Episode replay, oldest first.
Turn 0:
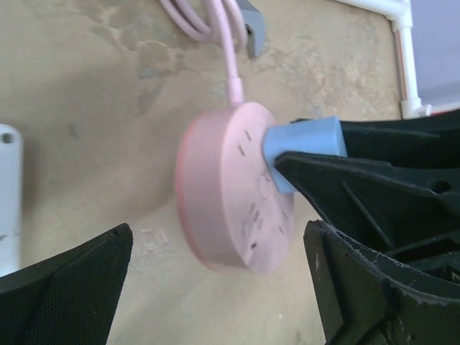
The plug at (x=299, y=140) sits 17.0 cm from the camera.
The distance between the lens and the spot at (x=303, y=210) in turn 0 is 38.3 cm.
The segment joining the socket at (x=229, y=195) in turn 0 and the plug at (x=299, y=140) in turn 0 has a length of 5.4 cm.
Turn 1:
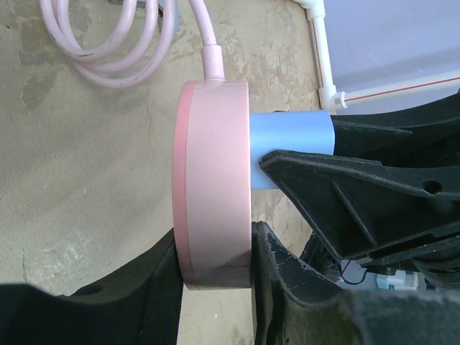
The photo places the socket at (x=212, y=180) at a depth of 10.7 cm.
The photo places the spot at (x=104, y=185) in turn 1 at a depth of 24.6 cm.
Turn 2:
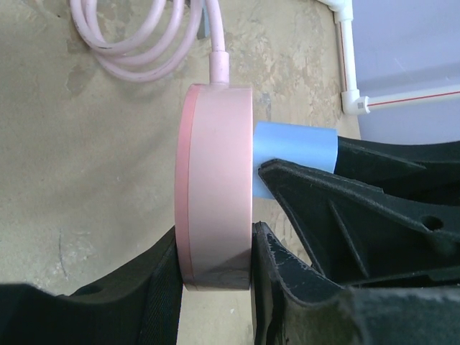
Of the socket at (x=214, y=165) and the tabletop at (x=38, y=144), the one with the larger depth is the tabletop.
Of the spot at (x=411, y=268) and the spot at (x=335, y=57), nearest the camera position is the spot at (x=411, y=268).
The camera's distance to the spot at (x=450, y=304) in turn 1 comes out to 3.4 cm.
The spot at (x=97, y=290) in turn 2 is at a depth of 7.2 cm.
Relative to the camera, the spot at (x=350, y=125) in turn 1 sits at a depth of 17.4 cm.
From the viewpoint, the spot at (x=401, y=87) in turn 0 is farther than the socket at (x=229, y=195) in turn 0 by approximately 43.5 cm.
